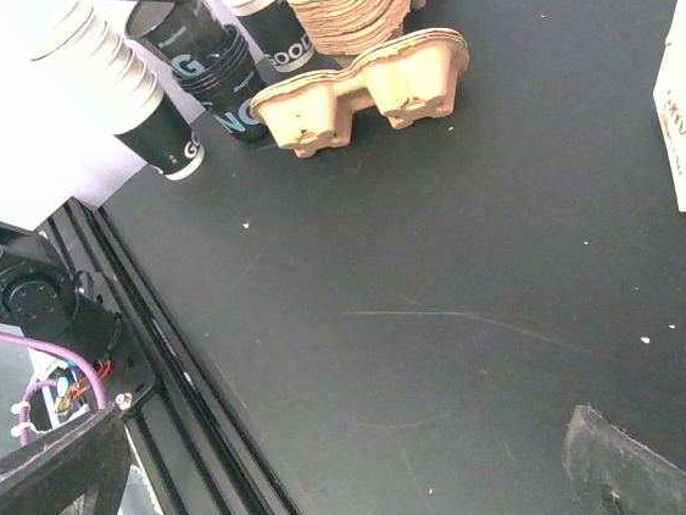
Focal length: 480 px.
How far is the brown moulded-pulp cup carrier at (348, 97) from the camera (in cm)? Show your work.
Physical size ≈ 20.0 cm
Edge pixels: (264, 123), (466, 63)
Size in the image = √((466 − 264)² + (123 − 63)²) = 211 px
Distance from the camera = focal length × physical size / size in the image = 480 × 20.0 / 211 = 45.5 cm
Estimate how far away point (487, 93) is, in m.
0.460
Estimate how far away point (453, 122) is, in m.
0.459
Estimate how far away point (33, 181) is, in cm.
66.2
